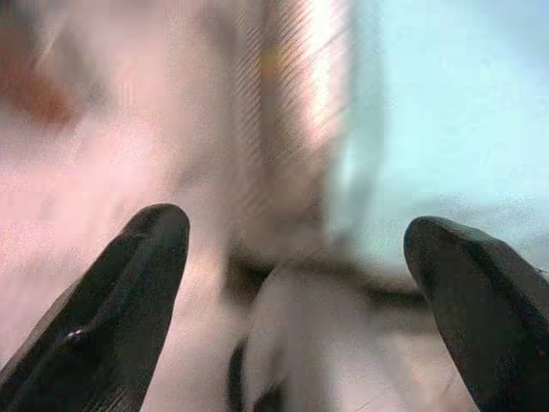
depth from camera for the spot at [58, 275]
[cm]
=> 53.5 cm.
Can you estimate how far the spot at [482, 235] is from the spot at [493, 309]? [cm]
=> 2.0 cm.
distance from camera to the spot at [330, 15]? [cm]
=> 19.3 cm.
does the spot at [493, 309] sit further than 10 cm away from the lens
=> No.
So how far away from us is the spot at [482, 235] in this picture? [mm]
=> 80 mm.
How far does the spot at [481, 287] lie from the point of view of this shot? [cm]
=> 6.9 cm.
